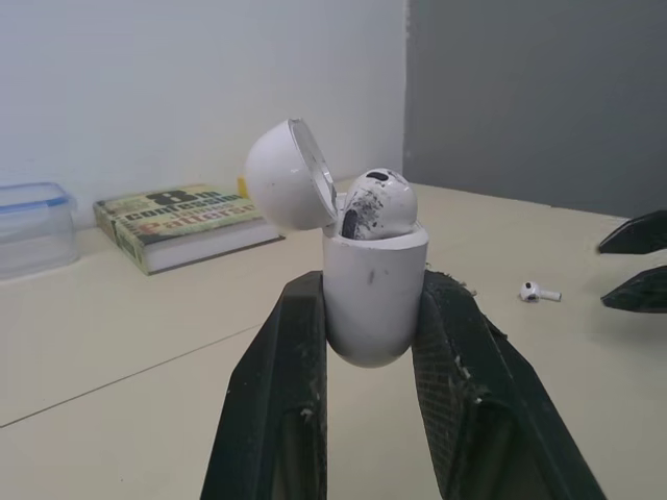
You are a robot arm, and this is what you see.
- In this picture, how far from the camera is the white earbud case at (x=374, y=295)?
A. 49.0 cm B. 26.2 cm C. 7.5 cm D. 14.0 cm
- C
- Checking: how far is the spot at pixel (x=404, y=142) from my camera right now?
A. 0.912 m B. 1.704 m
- A
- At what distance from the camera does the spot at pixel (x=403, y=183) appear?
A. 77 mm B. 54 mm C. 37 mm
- A
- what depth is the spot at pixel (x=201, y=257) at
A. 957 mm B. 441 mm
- B
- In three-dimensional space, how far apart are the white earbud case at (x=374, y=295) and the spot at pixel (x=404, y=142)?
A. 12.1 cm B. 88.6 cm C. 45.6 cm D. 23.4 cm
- B
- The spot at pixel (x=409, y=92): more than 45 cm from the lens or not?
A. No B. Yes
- B
